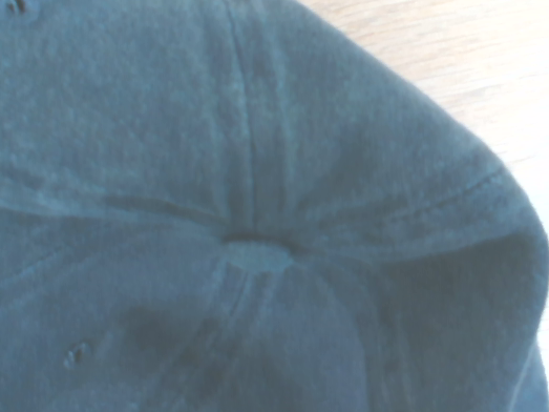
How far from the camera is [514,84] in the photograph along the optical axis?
0.701 feet

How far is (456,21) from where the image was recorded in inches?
8.24

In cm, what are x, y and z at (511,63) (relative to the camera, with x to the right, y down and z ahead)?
(7.9, -4.7, 21.3)

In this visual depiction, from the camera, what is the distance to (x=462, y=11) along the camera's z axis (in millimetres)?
209

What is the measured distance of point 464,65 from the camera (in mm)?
211

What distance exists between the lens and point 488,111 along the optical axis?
0.212 metres

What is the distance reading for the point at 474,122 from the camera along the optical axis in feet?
0.693

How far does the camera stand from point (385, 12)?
204 millimetres

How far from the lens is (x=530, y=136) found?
0.215 meters

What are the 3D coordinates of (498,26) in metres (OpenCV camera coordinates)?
(0.074, -0.059, 0.211)

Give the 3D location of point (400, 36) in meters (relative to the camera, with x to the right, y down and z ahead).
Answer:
(0.041, -0.055, 0.205)

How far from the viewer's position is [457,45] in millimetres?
210
